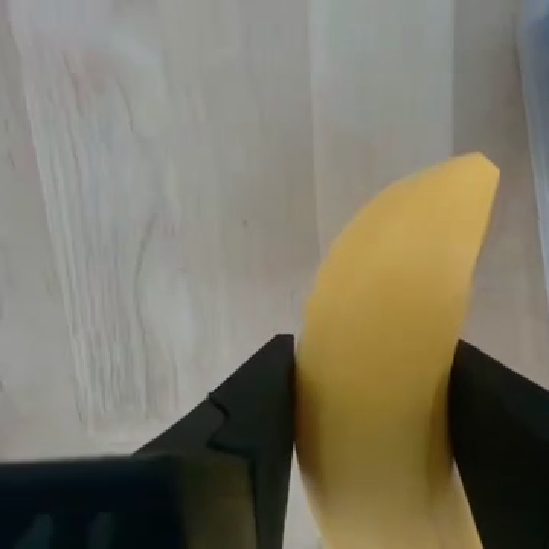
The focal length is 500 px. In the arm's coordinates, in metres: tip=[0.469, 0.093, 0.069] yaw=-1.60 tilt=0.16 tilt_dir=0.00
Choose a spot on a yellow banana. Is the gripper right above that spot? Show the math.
Yellow banana: at (394, 336)
Going straight down, the gripper lands at: (379, 365)
Offset right in the image: about 0.001 m
Offset up in the image: about 0.013 m
Image right, in the arm's axes = (cos(yaw), sin(yaw)) = (cos(-1.60), sin(-1.60)) = (-0.029, -1.000)
Image up, in the arm's axes = (-sin(yaw), cos(yaw)) = (1.000, -0.029)
Move = offset right * image right + offset up * image up = 0.001 * (-0.029, -1.000) + 0.013 * (1.000, -0.029) = (0.013, -0.001) m
Target = tip + move = (0.469, 0.093) + (0.013, -0.001) = (0.482, 0.092) m
Distance to move = sqrt(0.013^2 + (-0.001)^2) = 0.013 m
Lined up (within 0.02 m)? 0.013 < 0.02, so yes
